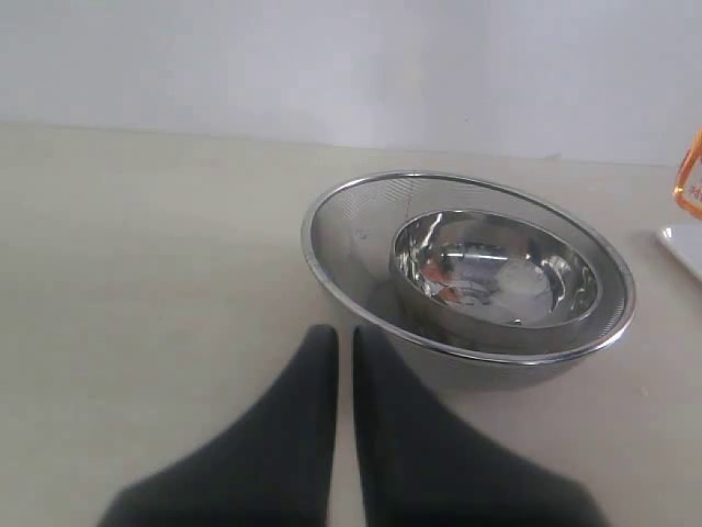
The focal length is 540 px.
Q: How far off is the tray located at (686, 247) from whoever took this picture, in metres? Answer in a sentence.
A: Seen from the camera, the tray located at (686, 247) lies at a depth of 0.549 metres.
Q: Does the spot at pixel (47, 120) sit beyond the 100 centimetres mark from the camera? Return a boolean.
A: false
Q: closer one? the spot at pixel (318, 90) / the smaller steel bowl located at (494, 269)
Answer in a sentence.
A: Between the spot at pixel (318, 90) and the smaller steel bowl located at (494, 269), the one that comes first in depth is the smaller steel bowl located at (494, 269).
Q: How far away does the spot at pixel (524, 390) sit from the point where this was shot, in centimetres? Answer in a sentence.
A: In camera coordinates, the spot at pixel (524, 390) has a depth of 36.1 centimetres.
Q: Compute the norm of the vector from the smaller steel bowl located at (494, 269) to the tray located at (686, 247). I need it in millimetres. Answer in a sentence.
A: A straight line from the smaller steel bowl located at (494, 269) to the tray located at (686, 247) would be 339 millimetres long.
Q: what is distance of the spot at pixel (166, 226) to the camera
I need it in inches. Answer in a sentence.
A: Along the camera's viewing axis, the spot at pixel (166, 226) is 19.0 inches out.
